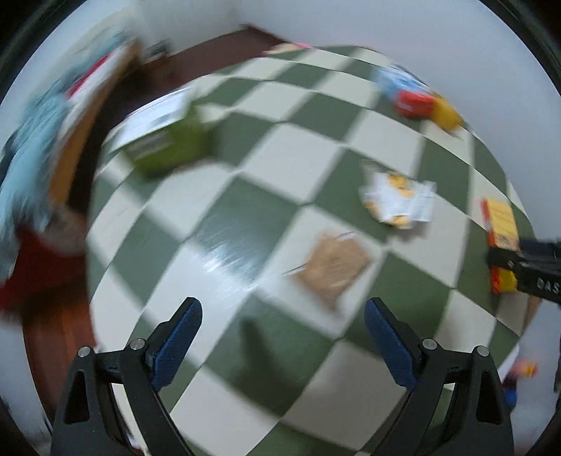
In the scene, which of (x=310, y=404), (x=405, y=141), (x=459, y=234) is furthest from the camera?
(x=405, y=141)

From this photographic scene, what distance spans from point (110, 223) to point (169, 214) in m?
0.096

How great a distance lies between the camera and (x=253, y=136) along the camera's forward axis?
212 millimetres

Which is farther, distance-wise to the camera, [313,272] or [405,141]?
[405,141]

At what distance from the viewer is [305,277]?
0.157 m

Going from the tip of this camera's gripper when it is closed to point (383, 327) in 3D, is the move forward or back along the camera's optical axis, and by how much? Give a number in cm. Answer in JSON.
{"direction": "back", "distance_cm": 4.4}

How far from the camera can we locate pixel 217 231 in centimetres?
17.8

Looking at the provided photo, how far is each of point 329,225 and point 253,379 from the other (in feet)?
0.442

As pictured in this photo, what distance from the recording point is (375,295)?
0.148m

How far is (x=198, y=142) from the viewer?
20.3 cm

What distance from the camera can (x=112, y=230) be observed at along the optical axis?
19.3 centimetres

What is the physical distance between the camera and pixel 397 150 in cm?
19.0

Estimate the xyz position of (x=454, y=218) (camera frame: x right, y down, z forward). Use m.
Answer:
(0.168, -0.019, 0.159)

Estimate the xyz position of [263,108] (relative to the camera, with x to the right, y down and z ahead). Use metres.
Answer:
(-0.022, -0.158, 0.228)

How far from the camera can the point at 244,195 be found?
0.188 meters

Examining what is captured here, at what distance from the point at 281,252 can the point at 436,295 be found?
136mm

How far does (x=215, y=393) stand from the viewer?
13.3 centimetres

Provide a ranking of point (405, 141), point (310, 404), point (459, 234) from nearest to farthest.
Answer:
point (310, 404)
point (459, 234)
point (405, 141)

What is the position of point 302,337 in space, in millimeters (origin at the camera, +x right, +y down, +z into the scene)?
(15, 72, 144)

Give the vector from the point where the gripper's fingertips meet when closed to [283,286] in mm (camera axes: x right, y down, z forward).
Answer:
(1, 1, 27)

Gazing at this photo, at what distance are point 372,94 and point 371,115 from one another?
0.175ft

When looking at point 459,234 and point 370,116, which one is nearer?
point 459,234

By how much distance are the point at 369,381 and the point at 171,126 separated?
26.8cm

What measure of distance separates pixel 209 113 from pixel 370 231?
9.47 inches

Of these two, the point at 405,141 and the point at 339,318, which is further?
the point at 405,141

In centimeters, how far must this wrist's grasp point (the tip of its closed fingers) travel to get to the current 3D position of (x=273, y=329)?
3.7

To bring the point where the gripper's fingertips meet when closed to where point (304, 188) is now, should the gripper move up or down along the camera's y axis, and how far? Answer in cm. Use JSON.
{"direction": "up", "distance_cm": 7.8}
